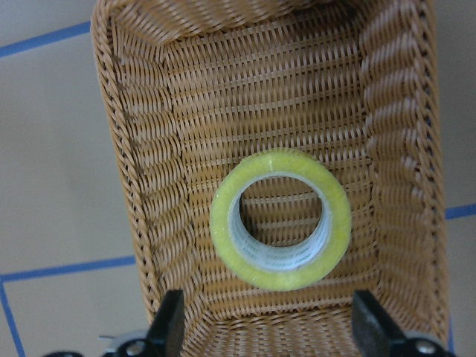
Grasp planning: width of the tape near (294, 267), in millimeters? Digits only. 113
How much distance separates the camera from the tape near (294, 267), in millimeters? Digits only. 287
